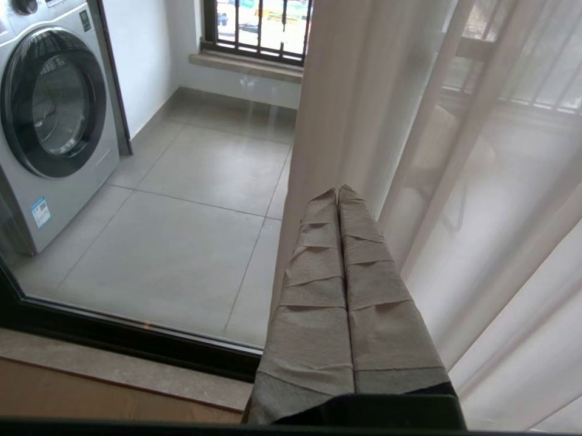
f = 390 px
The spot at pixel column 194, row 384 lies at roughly 114.5 cm from the camera.
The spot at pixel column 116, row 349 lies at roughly 119.1 cm from the camera.
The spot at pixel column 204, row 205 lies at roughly 172.3 cm from the camera.
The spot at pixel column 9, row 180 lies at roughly 119.0 cm from the camera.
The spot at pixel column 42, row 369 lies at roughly 114.8 cm from the camera.
